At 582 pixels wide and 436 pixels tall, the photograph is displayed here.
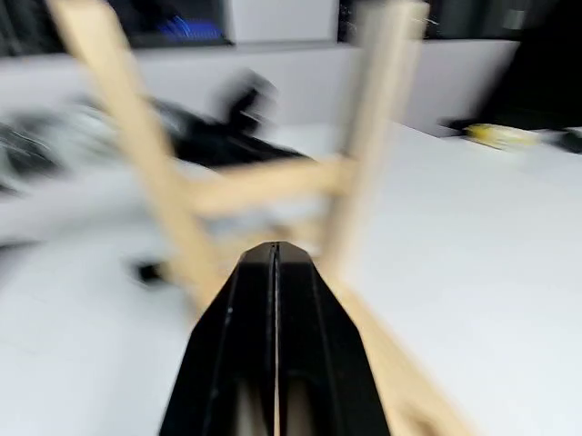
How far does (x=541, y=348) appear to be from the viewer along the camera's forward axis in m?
0.213

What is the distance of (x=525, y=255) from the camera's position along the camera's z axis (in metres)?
0.309

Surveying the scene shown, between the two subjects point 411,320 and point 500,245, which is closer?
point 411,320

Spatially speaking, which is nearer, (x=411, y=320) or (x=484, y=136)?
(x=411, y=320)

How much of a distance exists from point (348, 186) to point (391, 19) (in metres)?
0.101

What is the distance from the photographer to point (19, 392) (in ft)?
0.635

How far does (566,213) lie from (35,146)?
25.50 inches

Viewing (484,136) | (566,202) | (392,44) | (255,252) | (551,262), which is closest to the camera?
(255,252)

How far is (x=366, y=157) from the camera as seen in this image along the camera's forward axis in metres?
0.196

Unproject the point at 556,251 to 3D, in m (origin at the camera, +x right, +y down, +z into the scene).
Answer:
(0.314, 0.019, 0.314)

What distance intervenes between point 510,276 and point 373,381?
31.2cm

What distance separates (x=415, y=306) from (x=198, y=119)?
272 millimetres

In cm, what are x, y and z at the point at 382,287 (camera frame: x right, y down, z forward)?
(9.5, 5.1, 26.4)

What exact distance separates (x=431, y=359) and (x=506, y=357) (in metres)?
0.059

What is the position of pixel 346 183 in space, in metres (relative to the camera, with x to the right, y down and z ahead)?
(0.047, -0.038, 0.204)

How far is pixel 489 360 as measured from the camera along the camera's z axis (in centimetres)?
20.4

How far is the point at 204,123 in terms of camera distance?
10.86 inches

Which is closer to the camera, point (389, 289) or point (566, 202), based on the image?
point (389, 289)

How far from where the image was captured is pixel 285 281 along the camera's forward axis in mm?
71

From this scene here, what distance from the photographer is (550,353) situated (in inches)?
8.26

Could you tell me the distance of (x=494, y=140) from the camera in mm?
594

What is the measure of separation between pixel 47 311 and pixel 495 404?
0.367 meters

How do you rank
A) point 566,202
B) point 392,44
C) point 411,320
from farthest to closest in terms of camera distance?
point 566,202 > point 411,320 > point 392,44
